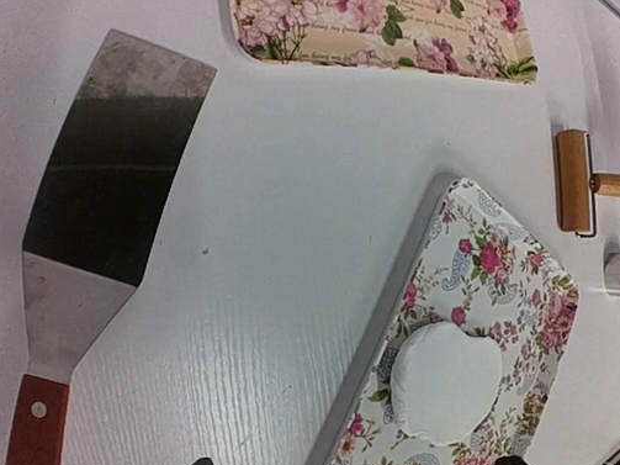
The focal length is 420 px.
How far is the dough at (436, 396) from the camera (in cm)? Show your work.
Physical span ~ 8.7 cm
Endpoints: (419, 438), (464, 331)
Span in the image = sqrt((464 - 419)**2 + (438 - 331)**2) = 116 px
Distance = focal length * physical span / span in the image = 420 * 8.7 / 116 = 31.5 cm
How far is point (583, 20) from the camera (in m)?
0.454
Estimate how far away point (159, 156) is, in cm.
20.6
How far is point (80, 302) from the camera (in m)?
0.182
